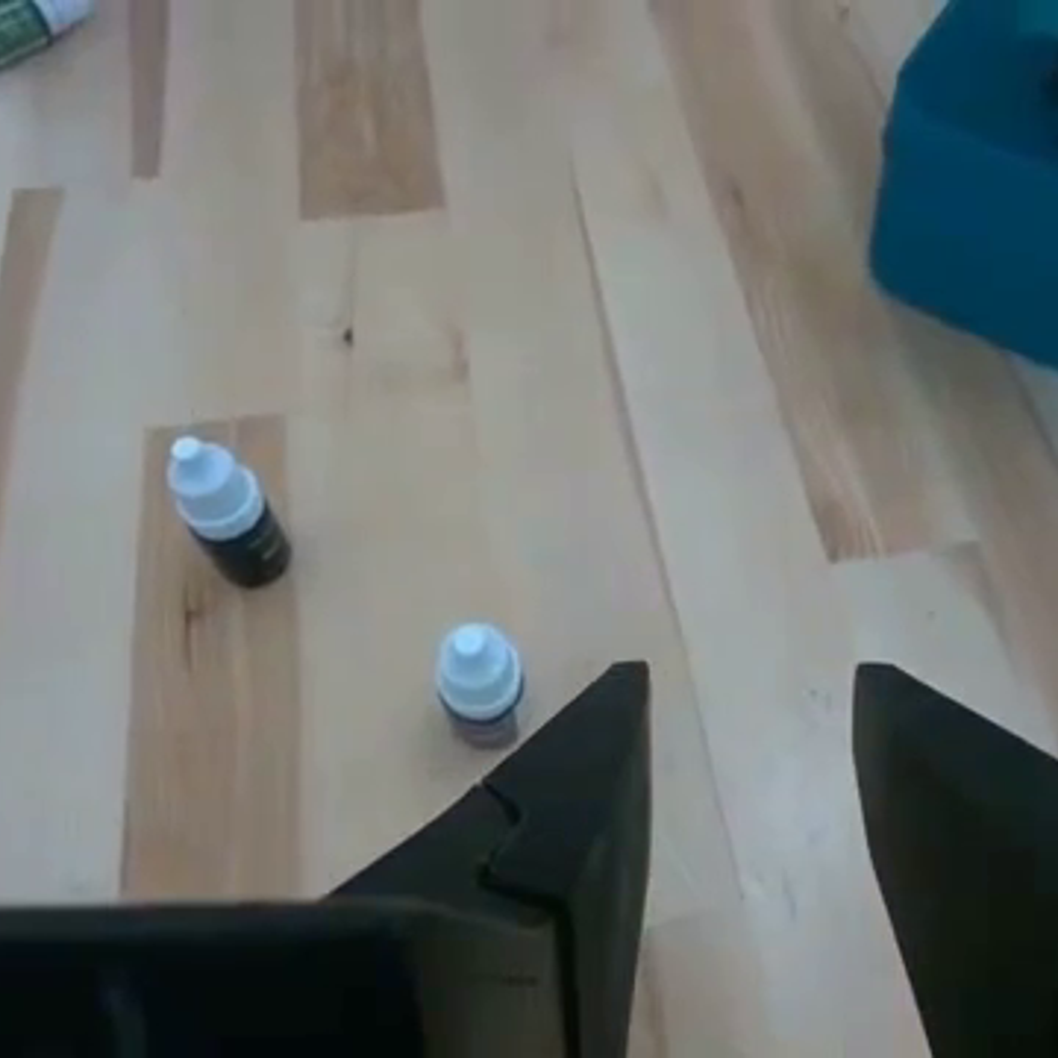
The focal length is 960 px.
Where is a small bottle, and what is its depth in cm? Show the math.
Position in the image: (224, 509)
Endpoints: (192, 534), (259, 485)
Size in pixels = sqrt((259 - 192)^2 + (534 - 485)^2) = 83 px
Actual size: about 1.8 cm
Depth = focal length * actual size / size in pixels = 960 * 1.8 / 83 = 20.8 cm
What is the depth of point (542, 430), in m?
0.272
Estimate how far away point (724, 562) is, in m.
0.256
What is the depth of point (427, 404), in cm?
27.3
